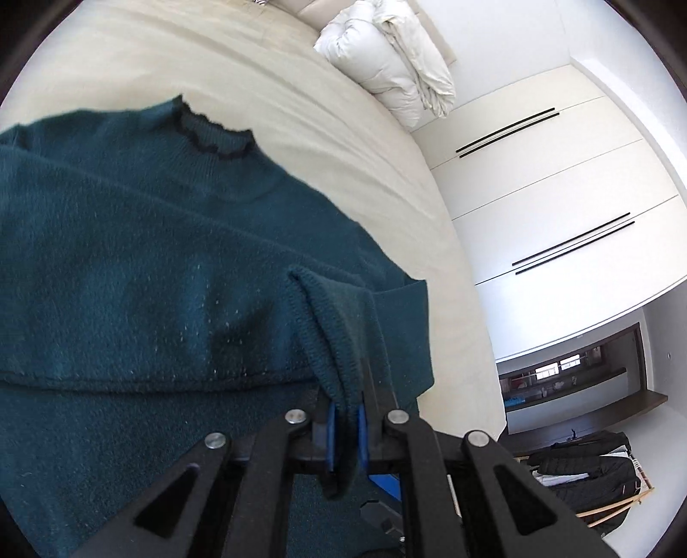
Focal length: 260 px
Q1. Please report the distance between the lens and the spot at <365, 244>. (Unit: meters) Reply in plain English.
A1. The depth is 0.329 metres.

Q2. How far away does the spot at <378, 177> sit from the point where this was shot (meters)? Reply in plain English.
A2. Somewhere near 0.515 metres.

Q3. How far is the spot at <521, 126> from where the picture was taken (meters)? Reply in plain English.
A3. Somewhere near 1.337 metres.

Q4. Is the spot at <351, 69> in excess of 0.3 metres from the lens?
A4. Yes.

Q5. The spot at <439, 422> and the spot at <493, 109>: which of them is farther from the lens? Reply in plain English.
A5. The spot at <493, 109> is further away.

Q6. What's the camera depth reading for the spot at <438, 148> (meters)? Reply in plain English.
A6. 1.846 metres, roughly.

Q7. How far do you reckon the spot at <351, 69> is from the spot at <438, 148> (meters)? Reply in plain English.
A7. They're about 1.352 metres apart.

